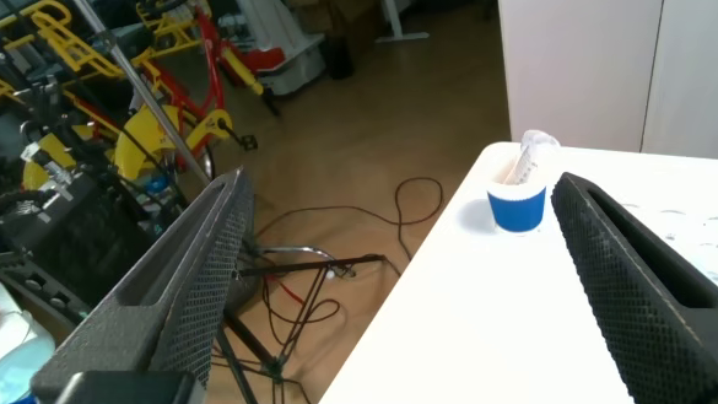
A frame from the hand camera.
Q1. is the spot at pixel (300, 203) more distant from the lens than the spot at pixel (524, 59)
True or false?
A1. True.

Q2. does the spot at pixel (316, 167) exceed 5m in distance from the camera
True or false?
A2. False.

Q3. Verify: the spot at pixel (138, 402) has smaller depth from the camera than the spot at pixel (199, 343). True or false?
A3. True.

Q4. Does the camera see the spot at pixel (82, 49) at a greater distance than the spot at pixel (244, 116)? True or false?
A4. False.

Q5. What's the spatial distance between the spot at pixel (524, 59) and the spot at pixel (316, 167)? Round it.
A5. Around 1.4m.

